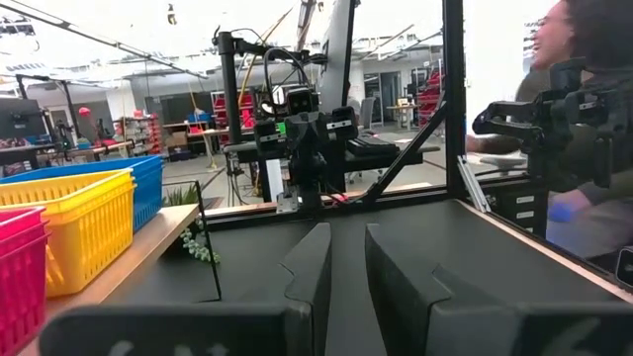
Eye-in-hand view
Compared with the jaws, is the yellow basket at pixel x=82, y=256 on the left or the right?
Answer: Left
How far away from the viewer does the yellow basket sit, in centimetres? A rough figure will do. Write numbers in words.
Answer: Twenty-five centimetres
